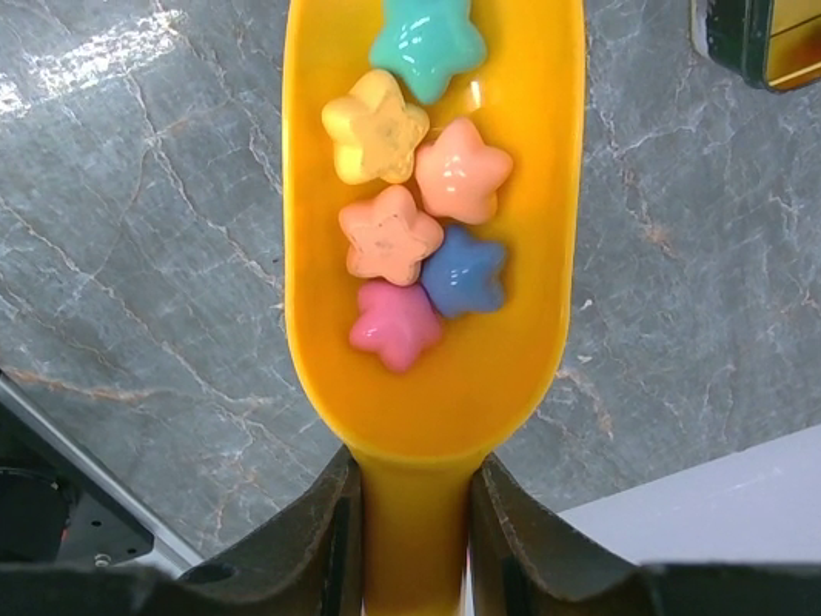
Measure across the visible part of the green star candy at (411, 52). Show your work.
True span ≈ 2.2 cm
Endpoints: (370, 52), (485, 52)
Apparent span = 485 - 370 = 115 px
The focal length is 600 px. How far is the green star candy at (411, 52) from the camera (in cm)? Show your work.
Distance = focal length · true span / apparent span = 600 · 2.2 / 115 = 11.5 cm
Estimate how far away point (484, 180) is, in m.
0.12
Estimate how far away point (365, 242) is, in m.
0.12
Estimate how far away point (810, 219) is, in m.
0.37
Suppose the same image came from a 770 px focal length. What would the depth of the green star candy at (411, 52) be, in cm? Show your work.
Distance = focal length · true span / apparent span = 770 · 2.2 / 115 = 14.7 cm
